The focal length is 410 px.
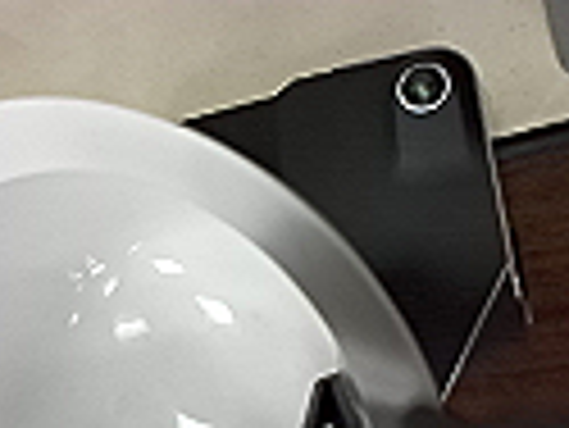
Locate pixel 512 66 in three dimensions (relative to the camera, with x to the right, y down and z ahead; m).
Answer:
(0.314, -0.205, 0.553)

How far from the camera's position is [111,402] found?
174mm

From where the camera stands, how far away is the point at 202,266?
0.569 ft

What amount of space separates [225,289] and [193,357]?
32 millimetres

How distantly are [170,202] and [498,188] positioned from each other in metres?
0.339

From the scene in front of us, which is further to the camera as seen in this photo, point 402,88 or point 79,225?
point 402,88

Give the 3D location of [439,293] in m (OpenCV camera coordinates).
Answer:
(0.145, 0.075, 0.379)

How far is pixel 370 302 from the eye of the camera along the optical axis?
12.7cm

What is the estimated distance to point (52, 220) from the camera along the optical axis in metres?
0.165

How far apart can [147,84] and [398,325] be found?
34.97 inches

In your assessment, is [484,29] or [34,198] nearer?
[34,198]

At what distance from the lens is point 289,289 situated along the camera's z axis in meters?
0.151

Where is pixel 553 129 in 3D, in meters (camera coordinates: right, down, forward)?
(0.411, -0.129, 0.610)

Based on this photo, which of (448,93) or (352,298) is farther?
(448,93)

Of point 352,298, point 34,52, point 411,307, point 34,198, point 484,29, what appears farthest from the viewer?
point 34,52

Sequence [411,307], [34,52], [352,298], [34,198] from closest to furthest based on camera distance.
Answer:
[352,298], [34,198], [411,307], [34,52]

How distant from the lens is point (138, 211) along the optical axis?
0.532 ft

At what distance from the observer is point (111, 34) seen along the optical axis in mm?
972

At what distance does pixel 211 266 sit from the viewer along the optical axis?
6.76 inches

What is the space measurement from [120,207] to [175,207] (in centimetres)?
2.2

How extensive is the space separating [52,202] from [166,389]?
0.087 meters

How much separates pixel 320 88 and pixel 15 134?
0.383 metres

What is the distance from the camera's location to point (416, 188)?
0.413 meters
